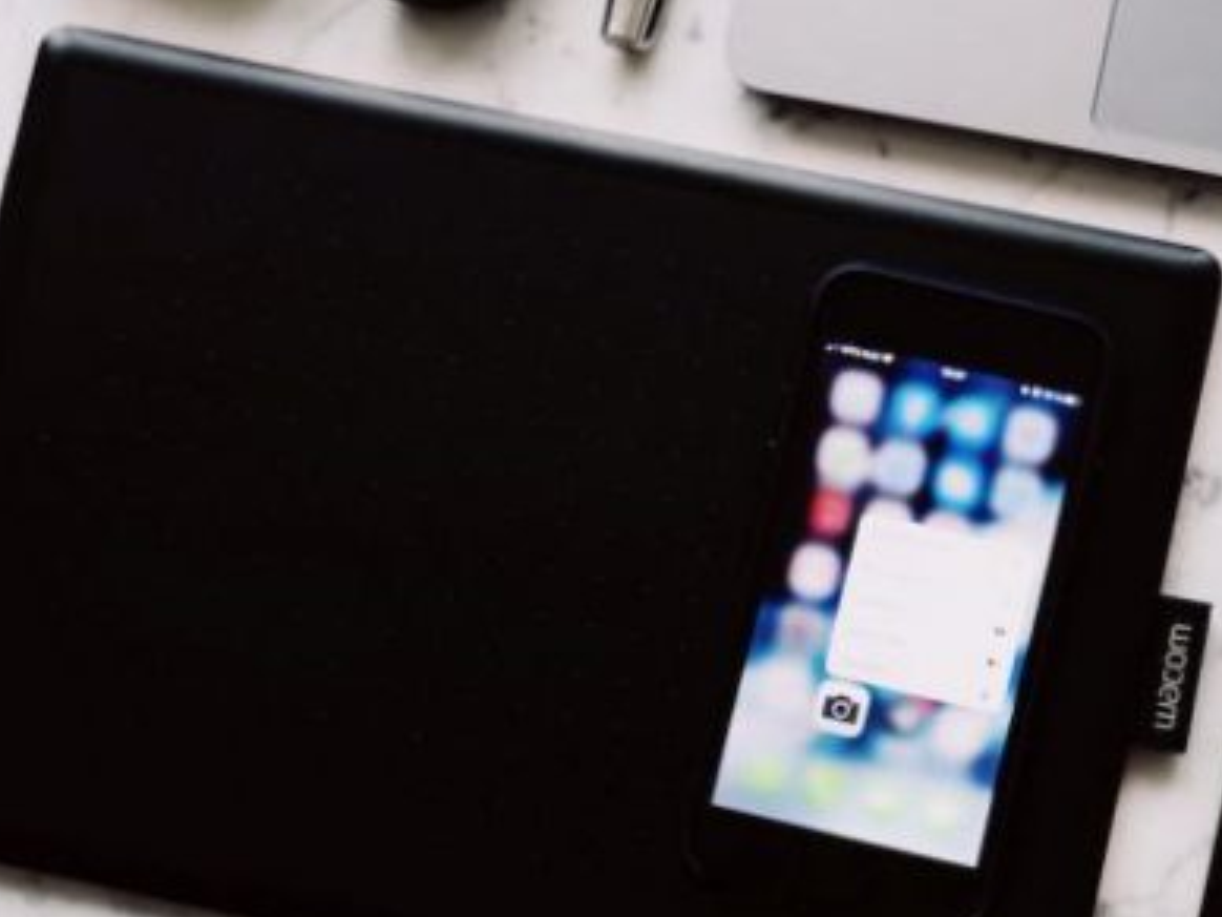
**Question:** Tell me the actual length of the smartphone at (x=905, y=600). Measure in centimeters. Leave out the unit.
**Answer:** 14.0

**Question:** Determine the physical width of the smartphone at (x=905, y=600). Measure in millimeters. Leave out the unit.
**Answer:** 68

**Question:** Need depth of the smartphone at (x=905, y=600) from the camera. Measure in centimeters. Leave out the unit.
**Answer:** 71.1

